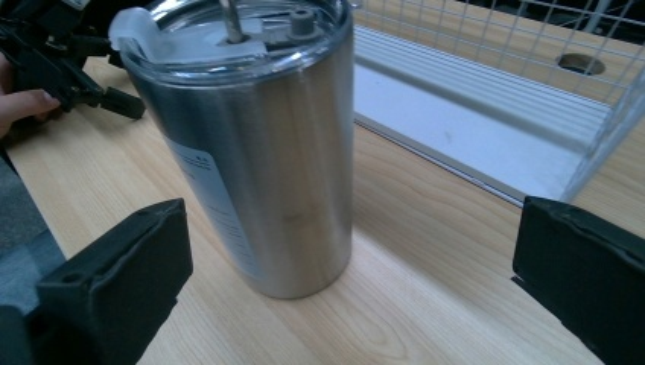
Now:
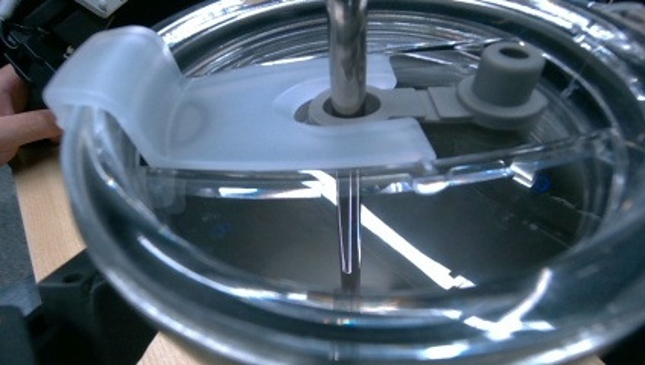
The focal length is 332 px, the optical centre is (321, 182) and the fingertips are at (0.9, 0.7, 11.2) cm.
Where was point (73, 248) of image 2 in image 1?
[73, 196]
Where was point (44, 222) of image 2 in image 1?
[43, 181]
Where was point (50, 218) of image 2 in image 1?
[47, 178]
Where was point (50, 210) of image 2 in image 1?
[46, 173]
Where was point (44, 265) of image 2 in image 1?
[50, 211]
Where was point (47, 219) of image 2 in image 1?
[45, 179]
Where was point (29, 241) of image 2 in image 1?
[33, 196]
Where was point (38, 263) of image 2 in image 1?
[45, 210]
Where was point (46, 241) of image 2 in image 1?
[47, 194]
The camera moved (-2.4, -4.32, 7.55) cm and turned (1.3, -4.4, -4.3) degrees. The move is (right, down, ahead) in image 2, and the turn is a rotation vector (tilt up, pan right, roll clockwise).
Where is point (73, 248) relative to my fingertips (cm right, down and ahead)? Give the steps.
In image 1: (73, 196)
Lens distortion: small
Without the rotation = (73, 196) rotated by (-1.3, 4.4, 4.3) degrees = (110, 186)
Disparity in y = 186 - 248 = -62 px
Pixels from centre = 186 - 182 = 4 px
Depth = (focal length * move down - pixels from centre * move ahead) / disparity = (332 * (-4.32) - 4 * 7.55) / (-62) = (-1434.24 - 30.2) / (-62) = -1464.44 / (-62) = 23.6 cm
Right of the camera ≈ -17.9 cm
Down from the camera ≈ 4.8 cm
Offset = (right, down, depth) - fingertips = (-17.9, 4.8, 23.6) - (0.9, 0.7, 11.2) = (-18.8, 4.1, 12.4) cm
Is that point where the fingertips would close? no
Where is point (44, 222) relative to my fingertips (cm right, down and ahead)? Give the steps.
In image 1: (43, 181)
Lens distortion: small
Without the rotation = (43, 181) rotated by (-1.3, 4.4, 4.3) degrees = (84, 170)
Disparity in y = 170 - 222 = -52 px
Pixels from centre = 170 - 182 = -12 px
Depth = (focal length * move down - pixels from centre * move ahead) / disparity = (332 * (-4.32) - (-12) * 7.55) / (-52) = (-1434.24 - (-90.6)) / (-52) = -1343.64 / (-52) = 25.8 cm
Right of the camera ≈ -21.8 cm
Down from the camera ≈ 3.2 cm
Offset = (right, down, depth) - fingertips = (-21.8, 3.2, 25.8) - (0.9, 0.7, 11.2) = (-22.7, 2.5, 14.6) cm
Is that point where the fingertips would close? no
